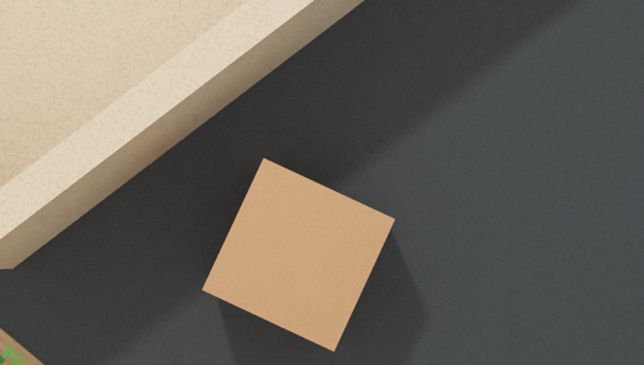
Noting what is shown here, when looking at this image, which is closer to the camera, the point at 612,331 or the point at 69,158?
the point at 69,158

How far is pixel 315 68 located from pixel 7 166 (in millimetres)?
121

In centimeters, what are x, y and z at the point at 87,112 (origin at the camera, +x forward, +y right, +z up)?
(51.6, -8.8, 2.6)

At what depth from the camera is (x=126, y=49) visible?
1.699ft

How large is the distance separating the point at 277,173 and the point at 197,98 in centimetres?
3.7

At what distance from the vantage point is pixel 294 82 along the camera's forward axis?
52.0 cm

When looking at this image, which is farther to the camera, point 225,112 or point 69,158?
point 225,112

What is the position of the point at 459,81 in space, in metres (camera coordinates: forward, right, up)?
(0.520, 0.052, 0.038)

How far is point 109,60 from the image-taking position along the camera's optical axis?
0.52 metres

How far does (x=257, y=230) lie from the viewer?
46.8cm

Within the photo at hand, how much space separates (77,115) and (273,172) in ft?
0.30

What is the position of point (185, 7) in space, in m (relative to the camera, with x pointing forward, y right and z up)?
(0.519, -0.051, 0.066)

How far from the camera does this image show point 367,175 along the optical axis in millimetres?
518

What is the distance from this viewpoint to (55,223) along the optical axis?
1.613 ft

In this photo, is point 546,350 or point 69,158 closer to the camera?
point 69,158

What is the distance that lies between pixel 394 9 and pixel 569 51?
0.07 m

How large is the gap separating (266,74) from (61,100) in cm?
7.7

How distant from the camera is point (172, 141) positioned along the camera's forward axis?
0.51m

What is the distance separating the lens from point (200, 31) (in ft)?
1.70

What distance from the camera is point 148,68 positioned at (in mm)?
517
